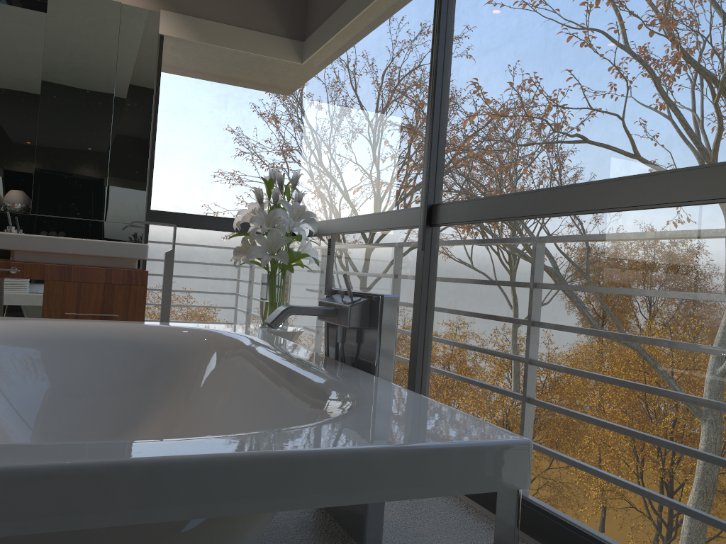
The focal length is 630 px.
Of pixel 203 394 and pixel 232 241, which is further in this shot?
pixel 232 241

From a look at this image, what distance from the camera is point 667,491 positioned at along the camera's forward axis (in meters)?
30.9

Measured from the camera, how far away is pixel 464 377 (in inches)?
192

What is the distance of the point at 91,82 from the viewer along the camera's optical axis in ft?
12.3

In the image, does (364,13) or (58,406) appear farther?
(364,13)

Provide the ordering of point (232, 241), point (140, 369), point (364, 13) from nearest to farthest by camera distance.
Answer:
1. point (140, 369)
2. point (232, 241)
3. point (364, 13)

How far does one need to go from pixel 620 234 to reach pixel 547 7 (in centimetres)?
162

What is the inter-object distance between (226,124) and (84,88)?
2.98 m

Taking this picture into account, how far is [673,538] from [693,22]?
25104 mm

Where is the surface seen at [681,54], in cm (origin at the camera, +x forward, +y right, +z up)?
(968, 491, 326)

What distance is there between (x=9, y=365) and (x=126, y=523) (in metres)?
1.71

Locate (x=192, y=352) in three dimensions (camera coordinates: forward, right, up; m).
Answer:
(2.46, -0.67, -0.34)

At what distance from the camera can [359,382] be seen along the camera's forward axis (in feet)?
5.00

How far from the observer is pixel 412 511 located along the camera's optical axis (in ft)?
6.79

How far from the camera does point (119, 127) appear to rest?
12.5 feet

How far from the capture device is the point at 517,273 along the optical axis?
338 centimetres

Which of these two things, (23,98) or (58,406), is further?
(23,98)

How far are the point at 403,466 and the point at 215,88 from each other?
634 cm

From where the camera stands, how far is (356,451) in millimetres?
940

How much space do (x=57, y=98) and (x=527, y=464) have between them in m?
3.57

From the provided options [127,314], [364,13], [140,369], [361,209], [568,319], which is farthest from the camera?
[364,13]

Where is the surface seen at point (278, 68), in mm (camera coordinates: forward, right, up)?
(10120, -1364, 3180)

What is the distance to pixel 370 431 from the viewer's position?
3.47 feet
